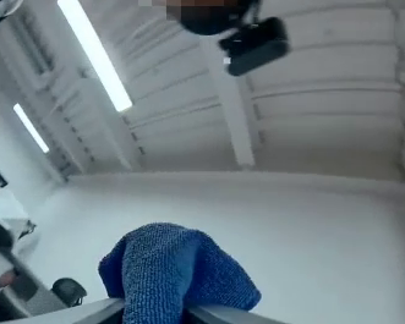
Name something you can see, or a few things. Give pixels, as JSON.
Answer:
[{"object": "cloth", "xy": [153, 323]}]

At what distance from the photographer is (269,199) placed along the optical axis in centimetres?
136.3

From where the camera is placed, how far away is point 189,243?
102mm

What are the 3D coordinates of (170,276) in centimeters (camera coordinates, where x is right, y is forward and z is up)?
(-1.5, 8.2, -5.9)

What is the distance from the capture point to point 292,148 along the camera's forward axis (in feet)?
5.561

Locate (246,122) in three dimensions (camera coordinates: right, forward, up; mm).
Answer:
(347, 1524, 311)

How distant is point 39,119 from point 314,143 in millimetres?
4553

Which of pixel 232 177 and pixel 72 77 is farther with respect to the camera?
pixel 72 77

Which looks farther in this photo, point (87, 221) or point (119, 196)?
point (119, 196)

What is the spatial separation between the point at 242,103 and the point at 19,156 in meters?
4.525

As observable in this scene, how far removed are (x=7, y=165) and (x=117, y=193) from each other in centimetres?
314.6

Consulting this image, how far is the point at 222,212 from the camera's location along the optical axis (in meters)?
1.378

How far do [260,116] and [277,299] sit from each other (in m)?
1.416

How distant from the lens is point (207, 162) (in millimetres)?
1934

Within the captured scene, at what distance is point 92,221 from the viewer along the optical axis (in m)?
1.758

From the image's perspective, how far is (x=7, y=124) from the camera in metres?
2.750

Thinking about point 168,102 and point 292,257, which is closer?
point 292,257

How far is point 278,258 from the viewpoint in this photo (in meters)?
0.938
